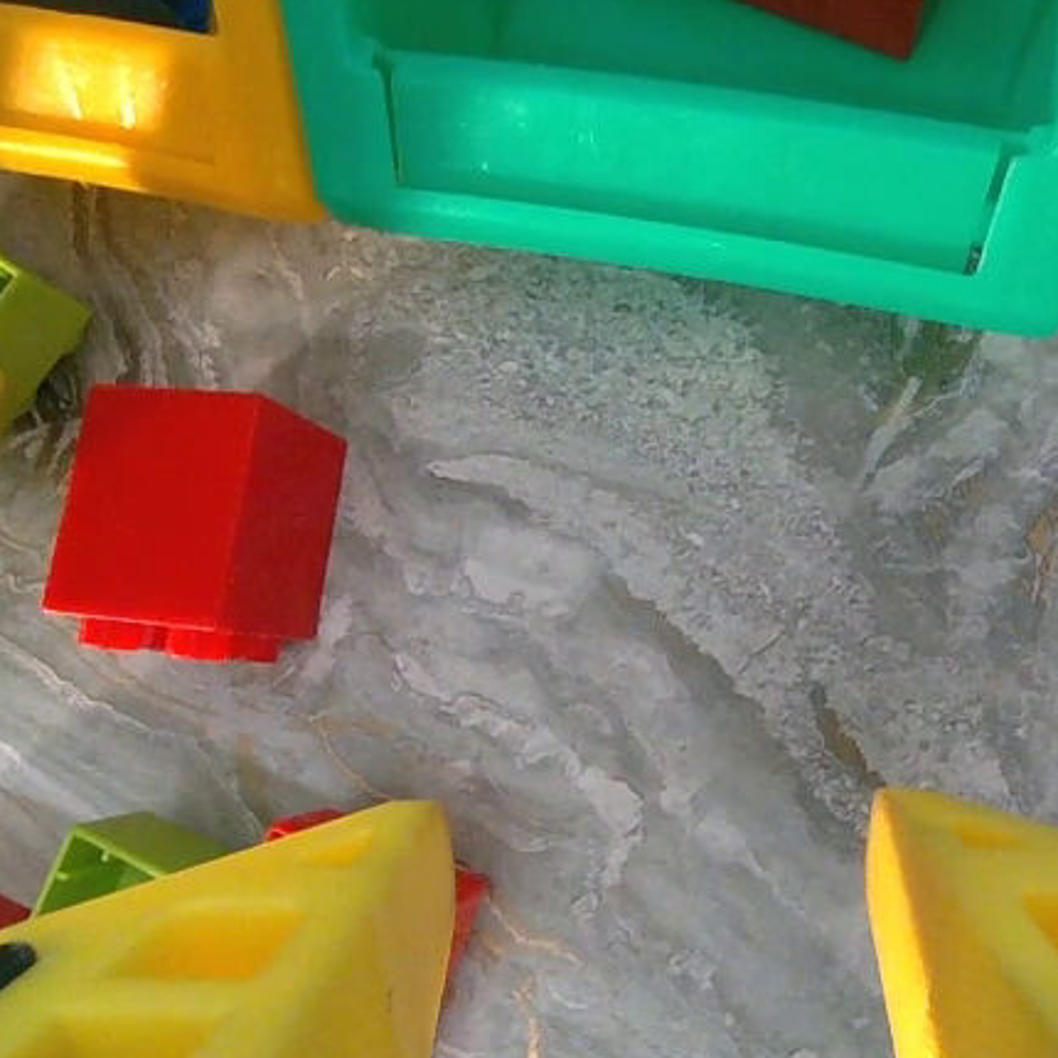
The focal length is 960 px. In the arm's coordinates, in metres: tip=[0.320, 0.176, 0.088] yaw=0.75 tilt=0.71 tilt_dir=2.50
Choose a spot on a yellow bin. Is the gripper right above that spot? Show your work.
Yellow bin: at (180, 114)
Going straight down, the gripper lands at: (723, 796)
Error right in the image: about -0.081 m
Error up in the image: about 0.110 m
Image right, in the arm's axes = (cos(yaw), sin(yaw)) = (cos(0.75), sin(0.75)) = (0.732, 0.682)
Image up, in the arm's axes = (-sin(yaw), cos(yaw)) = (-0.682, 0.732)
Move = error right * image right + error up * image up = -0.081 * (0.732, 0.682) + 0.110 * (-0.682, 0.732) = (-0.134, 0.025) m
Target = tip + move = (0.320, 0.176) + (-0.134, 0.025) = (0.186, 0.201) m
Length of the move = sqrt((-0.134)^2 + 0.025^2) = 0.136 m
Lined up (within 0.02 m)? 0.136 >= 0.02, so no
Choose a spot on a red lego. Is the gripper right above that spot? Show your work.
Red lego: at (195, 527)
Going straight down, the gripper lands at: (723, 796)
Error right in the image: about -0.079 m
Error up in the image: about 0.043 m
Image right, in the arm's axes = (cos(yaw), sin(yaw)) = (cos(0.75), sin(0.75)) = (0.732, 0.682)
Image up, in the arm's axes = (-sin(yaw), cos(yaw)) = (-0.682, 0.732)
Move = error right * image right + error up * image up = -0.079 * (0.732, 0.682) + 0.043 * (-0.682, 0.732) = (-0.087, -0.022) m
Target = tip + move = (0.320, 0.176) + (-0.087, -0.022) = (0.233, 0.154) m
Length of the move = sqrt((-0.087)^2 + (-0.022)^2) = 0.090 m
Lined up (within 0.02 m)? 0.090 >= 0.02, so no
